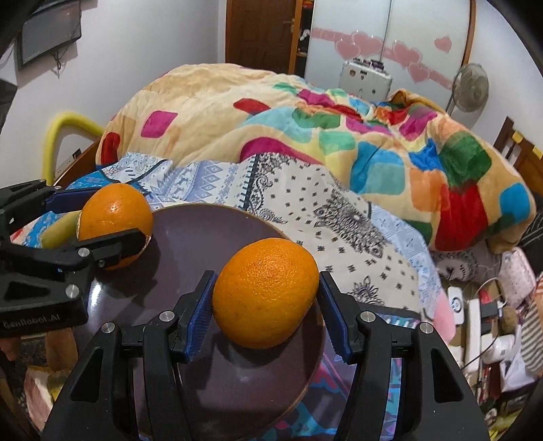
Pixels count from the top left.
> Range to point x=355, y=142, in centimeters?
37.0cm
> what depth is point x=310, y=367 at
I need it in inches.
4.1in
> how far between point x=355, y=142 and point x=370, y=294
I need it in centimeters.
32.3cm
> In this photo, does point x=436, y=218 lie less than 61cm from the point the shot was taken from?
Yep
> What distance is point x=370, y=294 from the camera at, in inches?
6.0in
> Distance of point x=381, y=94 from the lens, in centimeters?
108.8cm
